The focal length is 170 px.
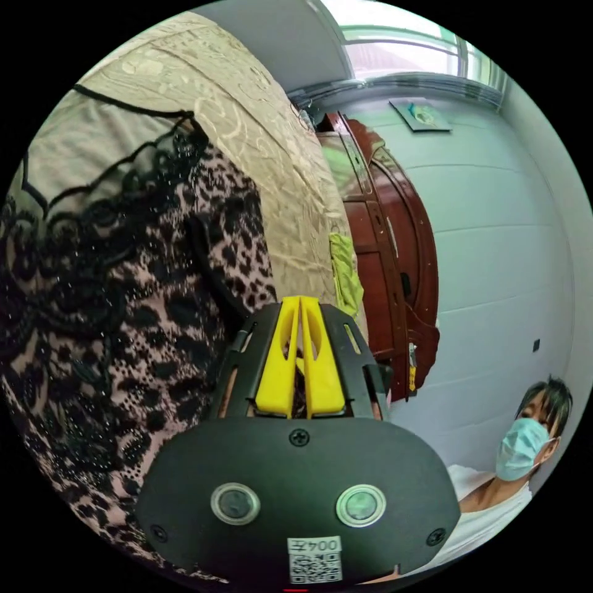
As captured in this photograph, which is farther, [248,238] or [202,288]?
[248,238]

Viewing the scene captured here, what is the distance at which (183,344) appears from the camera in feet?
0.451

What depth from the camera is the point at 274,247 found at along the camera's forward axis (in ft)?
1.108

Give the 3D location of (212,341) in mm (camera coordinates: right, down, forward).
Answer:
(-92, 42, 168)

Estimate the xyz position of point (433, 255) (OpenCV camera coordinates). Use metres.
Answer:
(0.976, -0.342, 1.031)

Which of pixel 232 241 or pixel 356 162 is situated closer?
pixel 232 241

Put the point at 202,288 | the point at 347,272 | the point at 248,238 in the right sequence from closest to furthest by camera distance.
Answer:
the point at 202,288 < the point at 248,238 < the point at 347,272

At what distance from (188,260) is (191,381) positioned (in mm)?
117

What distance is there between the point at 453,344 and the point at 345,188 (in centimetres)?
146.9

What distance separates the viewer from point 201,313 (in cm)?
16.2

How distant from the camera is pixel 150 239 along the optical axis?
11.5 centimetres

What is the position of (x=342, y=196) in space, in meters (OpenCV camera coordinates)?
(0.291, -0.732, 1.058)

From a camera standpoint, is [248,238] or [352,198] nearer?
[248,238]

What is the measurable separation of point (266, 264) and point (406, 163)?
69.46 inches

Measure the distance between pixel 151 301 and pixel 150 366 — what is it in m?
0.054

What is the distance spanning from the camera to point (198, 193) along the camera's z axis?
0.162 m

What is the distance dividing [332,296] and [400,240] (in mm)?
814

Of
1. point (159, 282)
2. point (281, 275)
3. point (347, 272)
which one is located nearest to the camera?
point (159, 282)

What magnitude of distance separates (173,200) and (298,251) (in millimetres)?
343

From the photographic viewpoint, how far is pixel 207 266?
6.52 inches

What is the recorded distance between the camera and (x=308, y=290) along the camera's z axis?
0.471 meters

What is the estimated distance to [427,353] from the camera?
1.064 meters

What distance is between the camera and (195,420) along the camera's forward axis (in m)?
0.124
